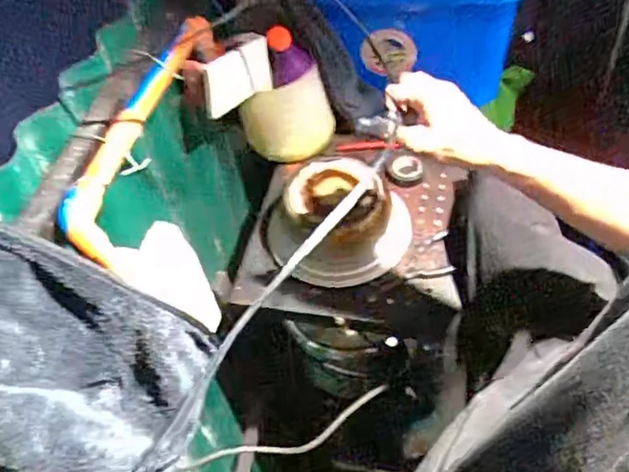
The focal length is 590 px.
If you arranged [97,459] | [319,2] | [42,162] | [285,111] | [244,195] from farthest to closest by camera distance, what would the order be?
[244,195]
[285,111]
[319,2]
[42,162]
[97,459]

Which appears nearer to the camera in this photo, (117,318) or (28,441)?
(28,441)

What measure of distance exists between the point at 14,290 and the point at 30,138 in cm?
15.0

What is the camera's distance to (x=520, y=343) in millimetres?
612

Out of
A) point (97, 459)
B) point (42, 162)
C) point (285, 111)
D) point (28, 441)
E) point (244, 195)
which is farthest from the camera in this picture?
point (244, 195)

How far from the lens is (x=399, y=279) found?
0.80 m

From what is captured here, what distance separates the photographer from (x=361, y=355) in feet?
3.02

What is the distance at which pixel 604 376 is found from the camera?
282mm

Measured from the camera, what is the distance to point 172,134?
2.666 feet

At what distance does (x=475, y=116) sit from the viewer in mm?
543

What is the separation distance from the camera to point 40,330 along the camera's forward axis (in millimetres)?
460

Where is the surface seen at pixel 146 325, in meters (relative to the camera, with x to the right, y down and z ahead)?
(-0.139, 0.074, 0.492)

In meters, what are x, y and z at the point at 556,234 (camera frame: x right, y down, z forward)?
(0.275, -0.002, 0.656)

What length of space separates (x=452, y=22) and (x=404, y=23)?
7.6cm

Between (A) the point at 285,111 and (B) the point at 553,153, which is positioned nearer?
(B) the point at 553,153

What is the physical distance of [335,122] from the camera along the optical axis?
0.96m

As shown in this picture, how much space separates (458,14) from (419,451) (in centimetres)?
66.9

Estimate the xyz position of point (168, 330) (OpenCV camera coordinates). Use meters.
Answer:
(-0.124, 0.081, 0.507)

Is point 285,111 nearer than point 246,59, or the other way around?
point 246,59

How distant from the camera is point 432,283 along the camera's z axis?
79.1 cm

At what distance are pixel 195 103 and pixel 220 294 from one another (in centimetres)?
25.8

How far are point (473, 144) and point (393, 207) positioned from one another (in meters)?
0.29

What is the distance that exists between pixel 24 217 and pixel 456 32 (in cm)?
68.6
